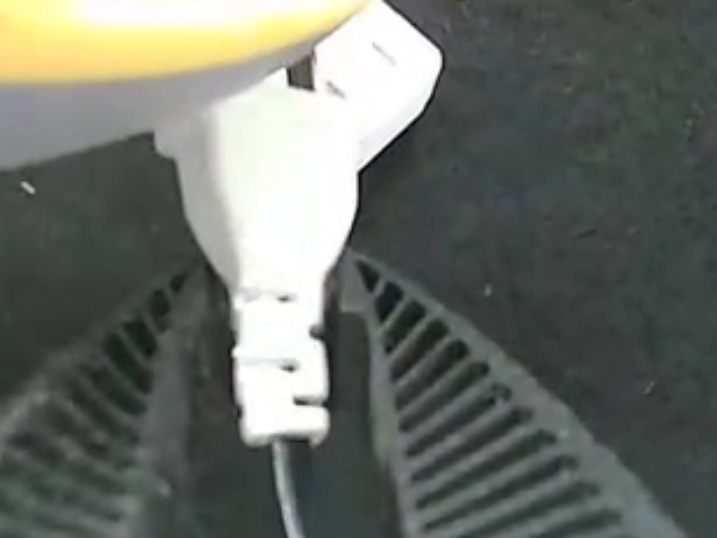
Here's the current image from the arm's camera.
camera range to the spot at pixel (182, 457) (inches):
4
camera range to the spot at pixel (543, 401) (inches):
4
camera range to the spot at pixel (117, 434) (inches):
4
camera range to the spot at pixel (66, 250) (inches):
7
